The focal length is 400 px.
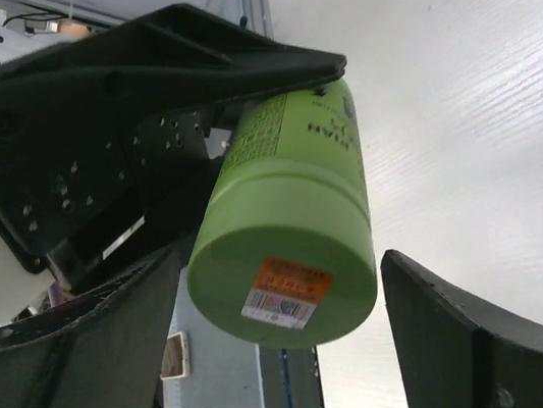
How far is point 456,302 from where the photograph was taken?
93mm

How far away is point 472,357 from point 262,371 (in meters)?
0.46

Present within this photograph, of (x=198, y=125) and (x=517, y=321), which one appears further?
(x=198, y=125)

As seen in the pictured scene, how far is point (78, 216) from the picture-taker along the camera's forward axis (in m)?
0.15

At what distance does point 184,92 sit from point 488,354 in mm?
113

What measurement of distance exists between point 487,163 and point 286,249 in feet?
0.71

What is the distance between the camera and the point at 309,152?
11.0cm

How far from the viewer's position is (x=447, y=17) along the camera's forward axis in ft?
0.94

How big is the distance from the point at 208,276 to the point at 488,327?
0.06 meters

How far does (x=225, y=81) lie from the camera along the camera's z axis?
13.6cm

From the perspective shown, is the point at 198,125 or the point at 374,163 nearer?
the point at 198,125

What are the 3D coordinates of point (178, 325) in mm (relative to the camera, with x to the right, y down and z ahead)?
(-181, 239, 791)

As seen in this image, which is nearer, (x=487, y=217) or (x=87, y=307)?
(x=87, y=307)

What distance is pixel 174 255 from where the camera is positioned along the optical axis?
0.482 feet

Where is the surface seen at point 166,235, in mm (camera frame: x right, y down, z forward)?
(-44, 13, 170)

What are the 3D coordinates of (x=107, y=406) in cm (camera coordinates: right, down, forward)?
(-3.8, 4.7, 9.3)

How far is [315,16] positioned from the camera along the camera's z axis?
43.9cm

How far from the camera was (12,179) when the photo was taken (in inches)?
5.09

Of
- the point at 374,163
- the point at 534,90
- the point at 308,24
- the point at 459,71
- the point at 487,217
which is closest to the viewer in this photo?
the point at 534,90

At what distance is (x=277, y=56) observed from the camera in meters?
0.15

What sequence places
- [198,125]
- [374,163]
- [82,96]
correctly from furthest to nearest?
[374,163] → [198,125] → [82,96]

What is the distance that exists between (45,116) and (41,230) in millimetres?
43
